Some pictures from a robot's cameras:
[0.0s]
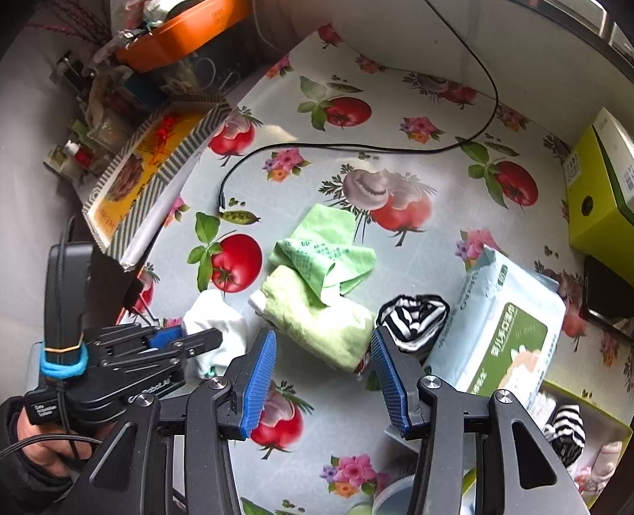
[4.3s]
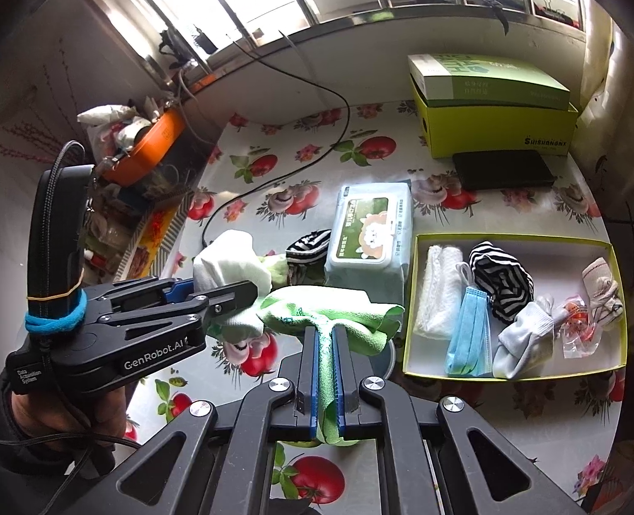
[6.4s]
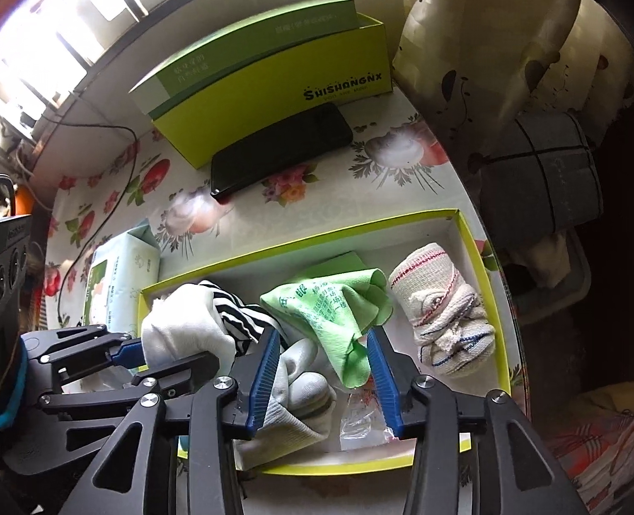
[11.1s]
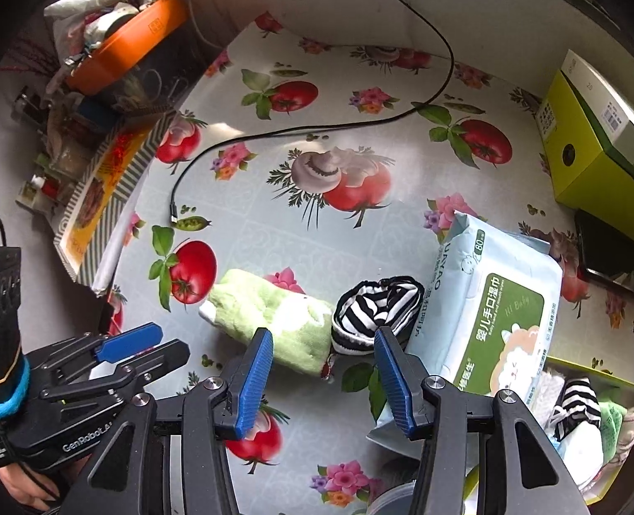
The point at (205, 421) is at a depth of 0.057m.
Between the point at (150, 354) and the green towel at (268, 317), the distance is 0.088m.
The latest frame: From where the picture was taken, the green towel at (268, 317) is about 0.177m away.
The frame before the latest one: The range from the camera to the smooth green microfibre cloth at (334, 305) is 0.147m.
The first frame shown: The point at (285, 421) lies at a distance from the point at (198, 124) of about 0.431m.
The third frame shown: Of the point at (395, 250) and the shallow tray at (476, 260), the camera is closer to the shallow tray at (476, 260).
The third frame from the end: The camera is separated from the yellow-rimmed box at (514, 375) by 0.158m.
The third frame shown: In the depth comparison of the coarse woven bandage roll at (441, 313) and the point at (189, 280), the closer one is the coarse woven bandage roll at (441, 313).
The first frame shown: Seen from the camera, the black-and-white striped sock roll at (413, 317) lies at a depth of 0.183m.
